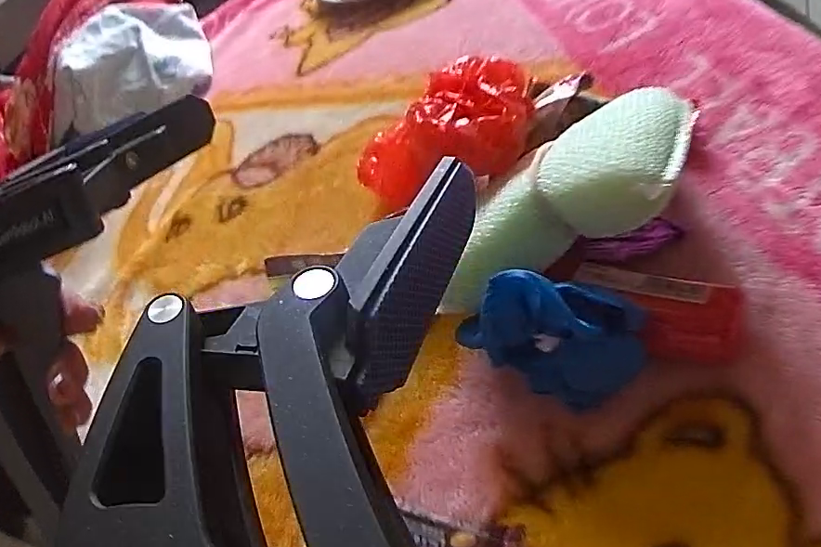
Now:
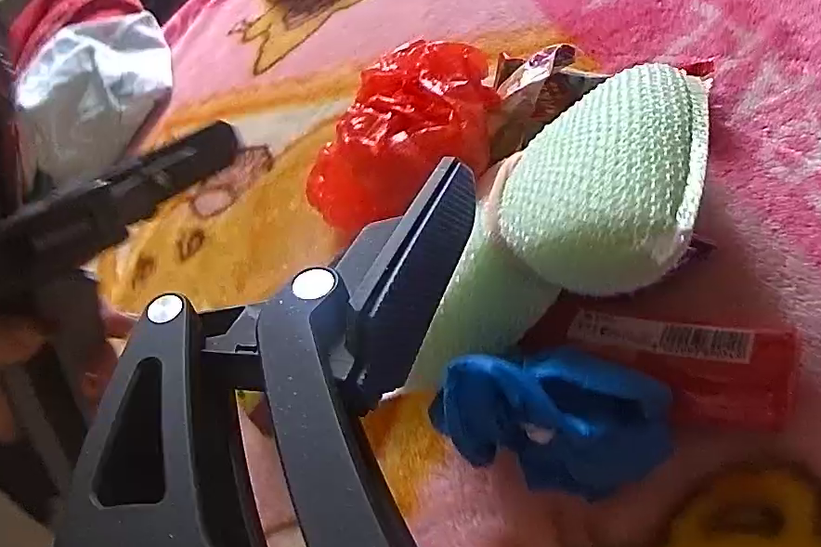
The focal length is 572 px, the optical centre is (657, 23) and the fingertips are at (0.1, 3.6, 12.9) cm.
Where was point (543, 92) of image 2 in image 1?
[565, 109]
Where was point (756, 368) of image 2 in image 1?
[711, 309]
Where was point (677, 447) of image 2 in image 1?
[649, 366]
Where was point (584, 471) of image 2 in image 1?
[577, 375]
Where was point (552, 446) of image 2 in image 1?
[554, 353]
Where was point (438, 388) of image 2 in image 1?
[474, 303]
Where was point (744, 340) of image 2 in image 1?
[703, 289]
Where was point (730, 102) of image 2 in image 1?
[710, 132]
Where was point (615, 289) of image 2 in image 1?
[615, 245]
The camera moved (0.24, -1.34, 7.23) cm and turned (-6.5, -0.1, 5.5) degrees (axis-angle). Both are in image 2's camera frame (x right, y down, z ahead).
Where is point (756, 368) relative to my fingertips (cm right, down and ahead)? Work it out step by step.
Same point in image 1: (711, 309)
Lens distortion: too large to triangulate
Depth by eye ~ 13.8 cm
Right of the camera ~ 2.8 cm
Down from the camera ~ 9.7 cm
From the fingertips = (right, down, depth) - fingertips = (2.8, 9.7, 13.8) - (0.1, 3.6, 12.9) = (2.7, 6.1, 0.9) cm
Between the fingers? no
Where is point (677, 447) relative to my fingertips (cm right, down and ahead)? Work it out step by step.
Same point in image 1: (649, 366)
Lens distortion: too large to triangulate
Depth by eye ~ 14.4 cm
Right of the camera ~ 0.6 cm
Down from the camera ~ 13.4 cm
From the fingertips = (right, down, depth) - fingertips = (0.6, 13.4, 14.4) - (0.1, 3.6, 12.9) = (0.5, 9.8, 1.5) cm
Between the fingers? no
